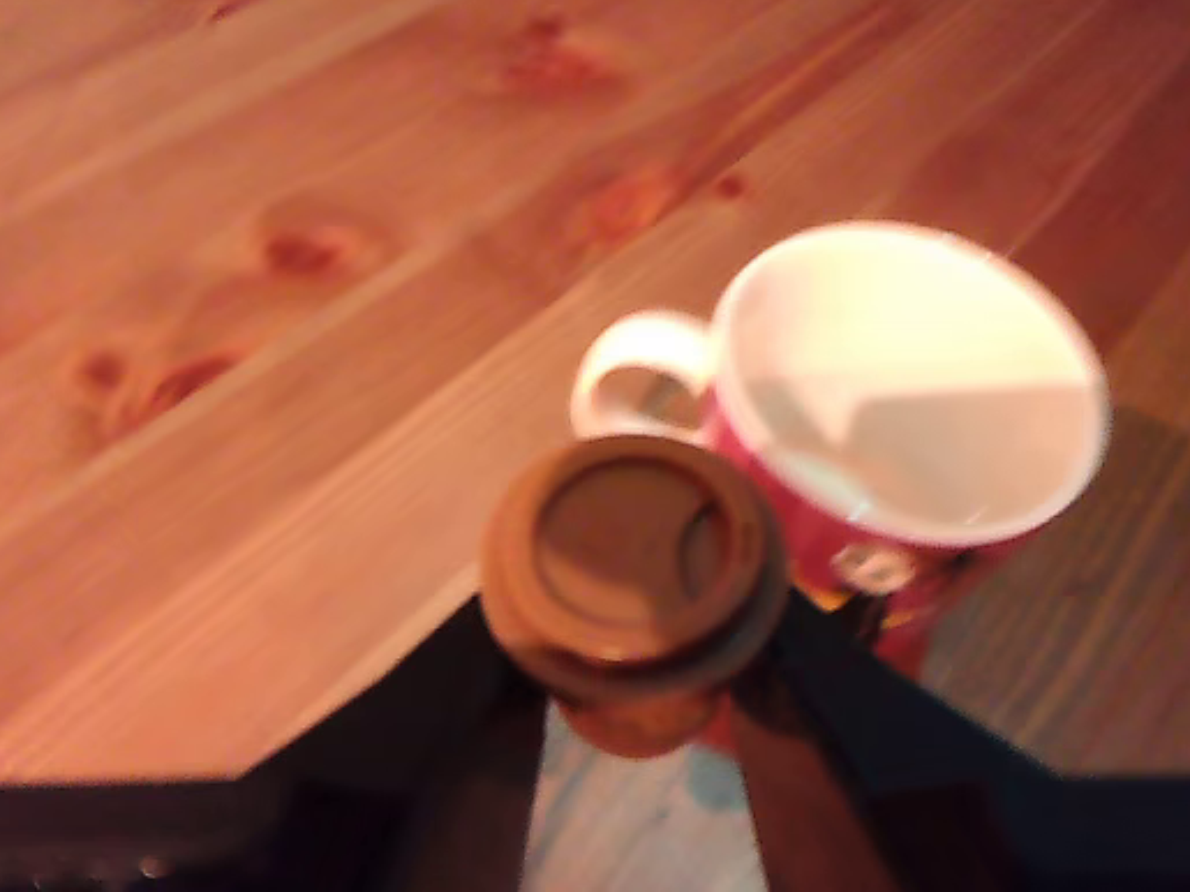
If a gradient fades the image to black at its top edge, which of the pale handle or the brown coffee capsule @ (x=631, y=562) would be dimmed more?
The pale handle
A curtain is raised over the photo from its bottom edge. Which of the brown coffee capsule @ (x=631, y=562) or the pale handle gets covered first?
The brown coffee capsule
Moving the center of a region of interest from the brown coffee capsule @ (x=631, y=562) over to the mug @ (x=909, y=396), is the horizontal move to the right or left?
Right
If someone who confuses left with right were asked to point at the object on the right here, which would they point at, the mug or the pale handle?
The pale handle
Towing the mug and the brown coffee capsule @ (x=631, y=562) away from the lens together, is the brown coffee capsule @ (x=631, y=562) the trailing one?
Yes
